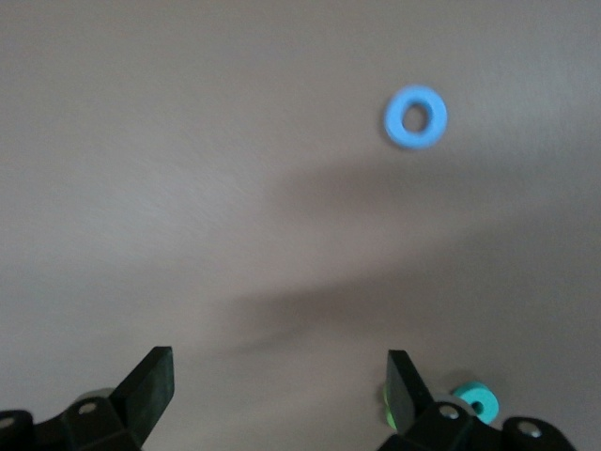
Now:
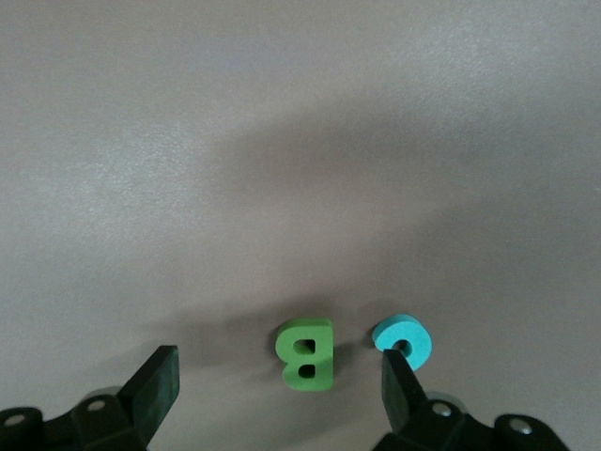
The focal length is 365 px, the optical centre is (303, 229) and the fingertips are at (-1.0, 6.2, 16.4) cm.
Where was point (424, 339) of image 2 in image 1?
[493, 402]
